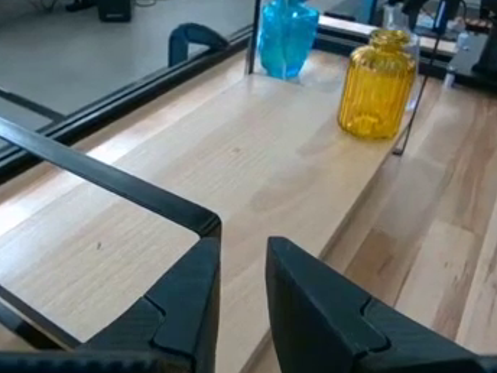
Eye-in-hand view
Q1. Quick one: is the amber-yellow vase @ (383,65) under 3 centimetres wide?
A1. no

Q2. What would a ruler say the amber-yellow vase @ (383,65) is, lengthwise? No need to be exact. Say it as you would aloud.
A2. ten centimetres

